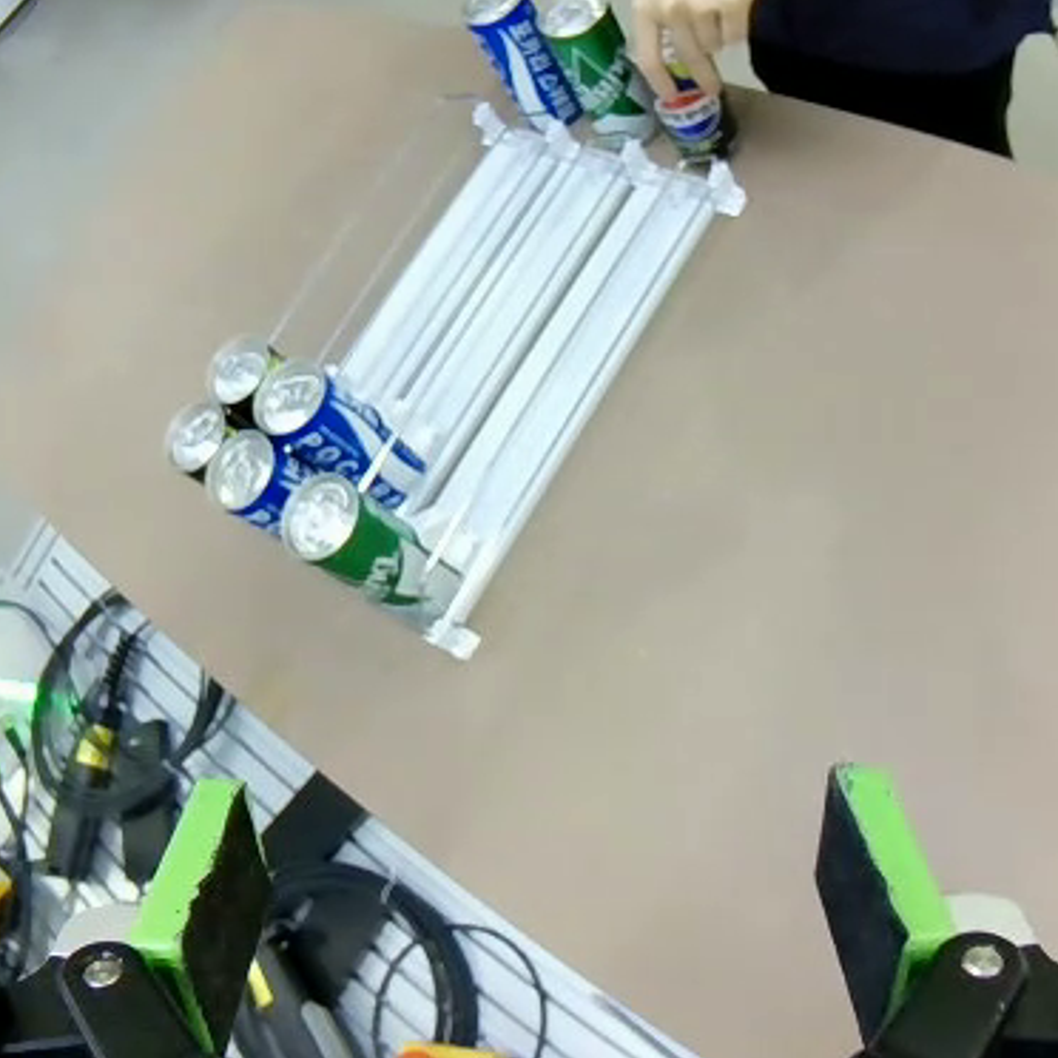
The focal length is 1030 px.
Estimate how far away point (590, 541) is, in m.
0.661
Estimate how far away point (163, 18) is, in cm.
296.2
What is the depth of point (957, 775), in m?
0.524
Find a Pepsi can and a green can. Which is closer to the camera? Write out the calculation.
Pepsi can: at (331, 430), depth ≈ 62.1 cm
Green can: at (331, 527), depth ≈ 56.1 cm
Comparison: 56.1 < 62.1
Closer to the camera: green can
